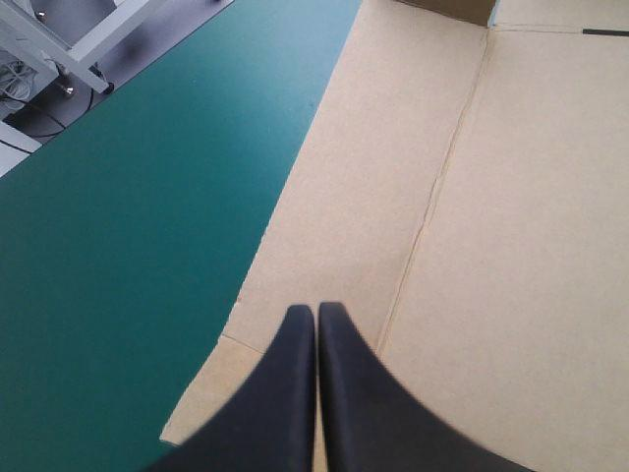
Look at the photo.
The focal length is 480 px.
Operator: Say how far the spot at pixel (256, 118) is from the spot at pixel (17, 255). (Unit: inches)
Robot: 10.8
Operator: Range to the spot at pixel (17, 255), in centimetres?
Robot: 48.0
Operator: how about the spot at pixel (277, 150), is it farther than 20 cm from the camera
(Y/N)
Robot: Y
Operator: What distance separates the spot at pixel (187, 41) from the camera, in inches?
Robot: 19.4
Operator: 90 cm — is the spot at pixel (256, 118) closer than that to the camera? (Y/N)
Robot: Y
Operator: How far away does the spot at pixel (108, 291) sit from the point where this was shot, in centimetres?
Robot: 41.6
